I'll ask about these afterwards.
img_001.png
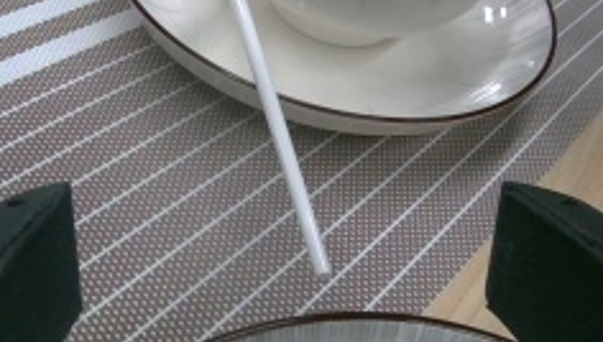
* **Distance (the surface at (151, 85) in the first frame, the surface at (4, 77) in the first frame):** 2.1 inches.
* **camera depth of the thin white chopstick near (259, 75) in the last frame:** 6.5 inches.
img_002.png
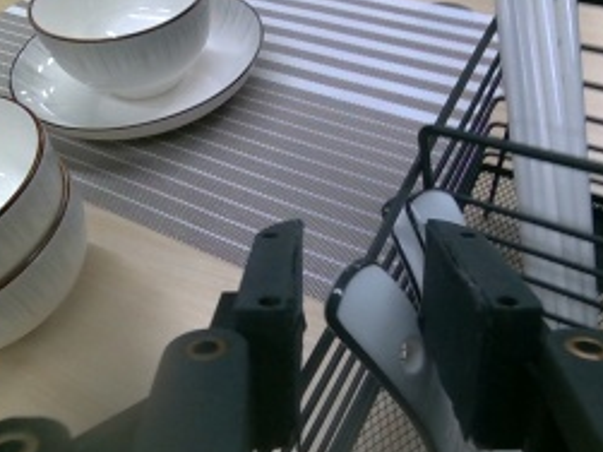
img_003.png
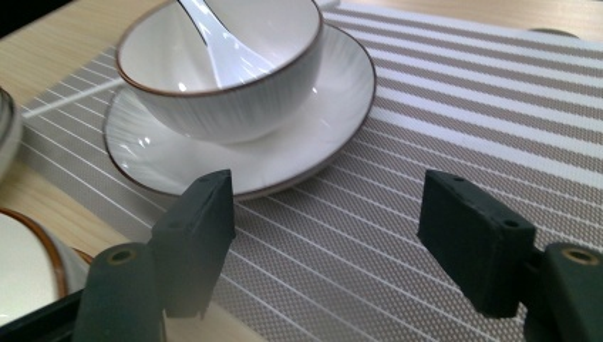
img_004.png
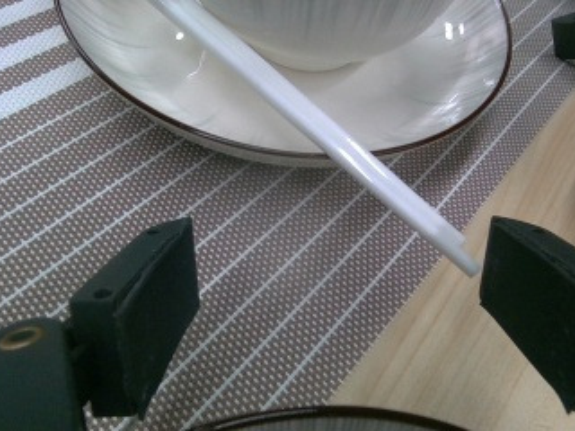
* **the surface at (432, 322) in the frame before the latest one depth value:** 5.4 inches.
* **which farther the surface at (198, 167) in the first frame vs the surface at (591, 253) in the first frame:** The surface at (198, 167) in the first frame.
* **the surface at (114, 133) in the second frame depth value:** 12.9 inches.
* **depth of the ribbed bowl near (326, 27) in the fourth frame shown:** 4.6 inches.
